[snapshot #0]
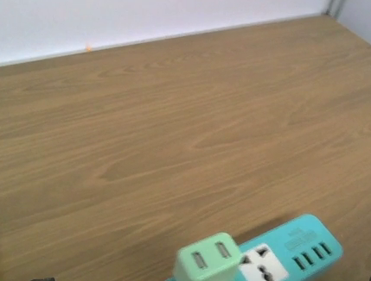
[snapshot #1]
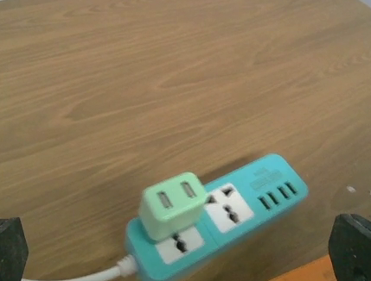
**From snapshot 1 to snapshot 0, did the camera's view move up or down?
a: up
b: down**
a

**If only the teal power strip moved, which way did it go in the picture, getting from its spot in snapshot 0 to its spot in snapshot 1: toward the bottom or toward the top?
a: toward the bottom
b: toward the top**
b

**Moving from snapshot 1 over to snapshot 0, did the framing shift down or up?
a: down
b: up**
b

